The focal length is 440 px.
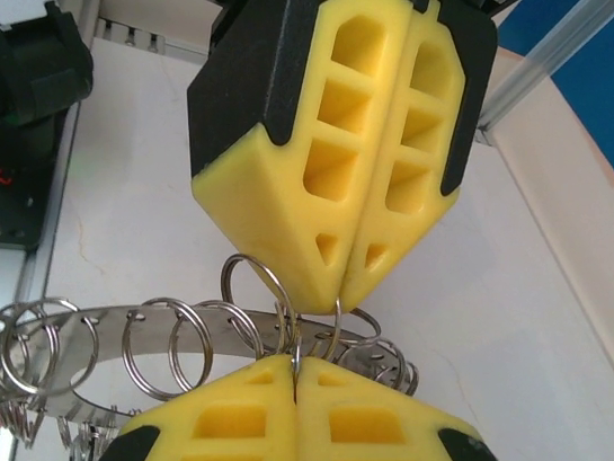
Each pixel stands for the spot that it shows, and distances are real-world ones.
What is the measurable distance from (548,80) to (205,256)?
2.370ft

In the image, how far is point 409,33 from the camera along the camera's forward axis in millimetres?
85

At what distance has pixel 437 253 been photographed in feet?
1.956

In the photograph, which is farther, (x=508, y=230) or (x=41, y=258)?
(x=508, y=230)

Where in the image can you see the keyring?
(101, 319)

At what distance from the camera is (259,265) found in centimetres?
9.2

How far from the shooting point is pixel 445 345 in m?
0.513

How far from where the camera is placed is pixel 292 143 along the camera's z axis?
75 millimetres

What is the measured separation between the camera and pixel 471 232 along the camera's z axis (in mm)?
657

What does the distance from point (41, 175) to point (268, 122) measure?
0.396m

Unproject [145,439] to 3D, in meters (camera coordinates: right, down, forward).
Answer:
(-0.022, 0.029, 0.060)

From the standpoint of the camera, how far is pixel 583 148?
741mm

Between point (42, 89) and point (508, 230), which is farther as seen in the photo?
point (508, 230)

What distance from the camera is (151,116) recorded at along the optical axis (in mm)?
500

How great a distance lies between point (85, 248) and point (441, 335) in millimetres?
389

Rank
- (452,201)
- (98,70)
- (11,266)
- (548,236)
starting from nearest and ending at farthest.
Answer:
(452,201) < (11,266) < (98,70) < (548,236)

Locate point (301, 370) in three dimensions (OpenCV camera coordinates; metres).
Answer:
(-0.001, 0.026, 0.083)

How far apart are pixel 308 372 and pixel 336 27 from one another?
0.203 feet
